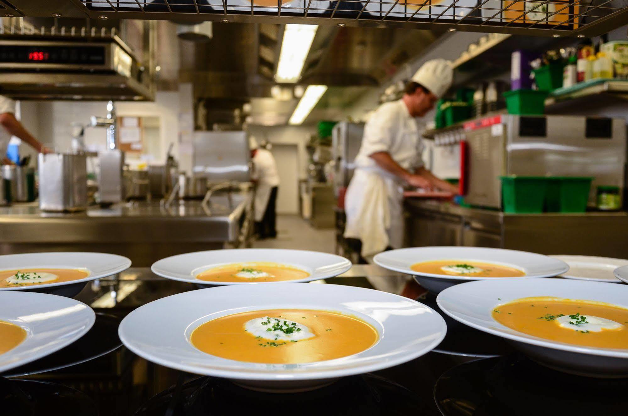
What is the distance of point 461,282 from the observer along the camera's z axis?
2.82 feet

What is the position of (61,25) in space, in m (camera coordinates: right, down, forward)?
(-1.63, -1.18, 2.98)

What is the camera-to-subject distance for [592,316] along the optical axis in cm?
66

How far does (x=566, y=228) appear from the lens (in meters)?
2.51

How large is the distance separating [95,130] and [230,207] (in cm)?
746

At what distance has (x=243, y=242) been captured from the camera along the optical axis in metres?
3.75

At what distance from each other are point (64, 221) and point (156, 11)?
1.62m

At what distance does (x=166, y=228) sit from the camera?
7.11 ft

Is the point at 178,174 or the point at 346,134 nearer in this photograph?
the point at 178,174

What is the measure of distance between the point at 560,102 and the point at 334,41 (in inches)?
82.4

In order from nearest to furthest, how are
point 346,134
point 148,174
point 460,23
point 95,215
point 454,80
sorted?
point 460,23
point 95,215
point 148,174
point 454,80
point 346,134

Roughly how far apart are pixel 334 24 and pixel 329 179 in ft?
33.1

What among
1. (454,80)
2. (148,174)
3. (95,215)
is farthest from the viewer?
(454,80)

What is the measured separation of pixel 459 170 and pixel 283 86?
12.8 ft

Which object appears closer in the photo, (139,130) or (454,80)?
(454,80)

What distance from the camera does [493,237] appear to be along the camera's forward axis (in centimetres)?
264

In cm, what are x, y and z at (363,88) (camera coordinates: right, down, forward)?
(91, -220, 853)

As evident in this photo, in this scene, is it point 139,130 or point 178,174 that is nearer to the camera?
point 178,174

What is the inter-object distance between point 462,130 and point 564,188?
1.50 meters

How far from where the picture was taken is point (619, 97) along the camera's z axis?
2721 millimetres

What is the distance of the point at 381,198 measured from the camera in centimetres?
333

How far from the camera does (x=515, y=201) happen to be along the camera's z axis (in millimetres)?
2486

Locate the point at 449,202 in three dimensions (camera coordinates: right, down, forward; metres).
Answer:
(1.10, -0.05, 3.74)
